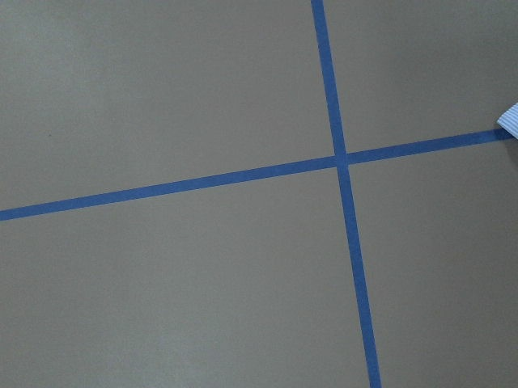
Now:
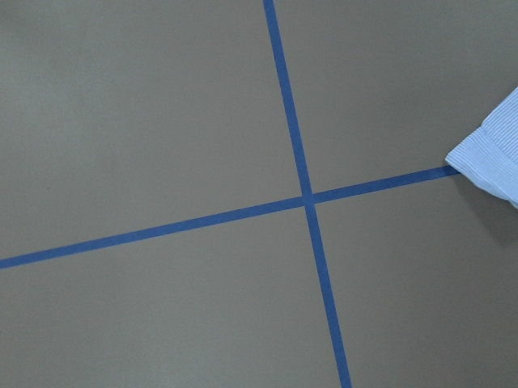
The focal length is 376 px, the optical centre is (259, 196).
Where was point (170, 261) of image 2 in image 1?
[185, 220]
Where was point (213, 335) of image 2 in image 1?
[229, 301]
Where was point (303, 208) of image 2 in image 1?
[335, 168]
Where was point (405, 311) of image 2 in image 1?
[439, 285]
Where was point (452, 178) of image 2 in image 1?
[503, 142]
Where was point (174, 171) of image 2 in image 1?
[193, 122]
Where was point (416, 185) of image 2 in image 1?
[462, 149]
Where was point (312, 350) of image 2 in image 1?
[336, 322]
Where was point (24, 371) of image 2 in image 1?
[22, 332]
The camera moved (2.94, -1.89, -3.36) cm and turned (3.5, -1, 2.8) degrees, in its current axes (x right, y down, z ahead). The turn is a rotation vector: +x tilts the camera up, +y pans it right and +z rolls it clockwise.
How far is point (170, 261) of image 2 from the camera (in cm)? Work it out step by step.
Same point in image 1: (185, 220)
Lens distortion: small
Without the rotation = (185, 220) rotated by (-3.5, 1, -2.8) degrees = (193, 247)
Disparity in x = 193 - 170 = 23 px
Pixels from centre = 193 - 259 = -66 px
Depth = (focal length * move right - pixels from centre * move ahead) / disparity = (376 * 2.94 - (-66) * (-3.36)) / 23 = (1105.44 - 221.76) / 23 = 883.68 / 23 = 38.4 cm
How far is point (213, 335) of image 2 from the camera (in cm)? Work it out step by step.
Same point in image 1: (229, 301)
Lens distortion: small
Without the rotation = (229, 301) rotated by (-3.5, 1, -2.8) degrees = (241, 327)
Disparity in x = 241 - 213 = 28 px
Pixels from centre = 241 - 259 = -18 px
Depth = (focal length * move right - pixels from centre * move ahead) / disparity = (376 * 2.94 - (-18) * (-3.36)) / 28 = (1105.44 - 60.48) / 28 = 1044.96 / 28 = 37.3 cm
